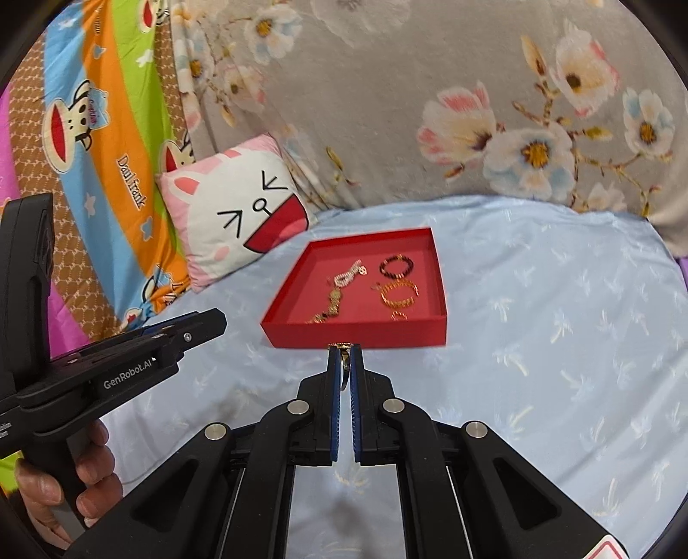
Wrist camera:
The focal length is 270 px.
1. Pixel (243, 271) closer than 30 cm to the lens?
no
2. When you look at this photo, can you tell me which of the two, pixel (504, 88) or pixel (154, 369), is positioned farther away from the camera that took it? Tell me briefly.
As for pixel (504, 88) and pixel (154, 369), the farther away is pixel (504, 88).
3. How far off is pixel (159, 319) from pixel (317, 297)? Measure in centimeters. Tell me briefly.
The distance of pixel (317, 297) from pixel (159, 319) is about 41.1 cm.
4. Pixel (154, 369) is how far from pixel (256, 285)? Measure in centimeters. Tell me briefly.
Measured in 3D, the distance from pixel (256, 285) to pixel (154, 369) is 46.5 cm.
5. What distance separates pixel (301, 174) from the camera? Measure in centimeters. Tell me briefly.
Pixel (301, 174) lies at roughly 71.2 cm from the camera.
6. What's the distance to pixel (159, 319) from the camera position? Measure in centimeters. Tell me briefly.
Pixel (159, 319) sits 52.5 cm from the camera.
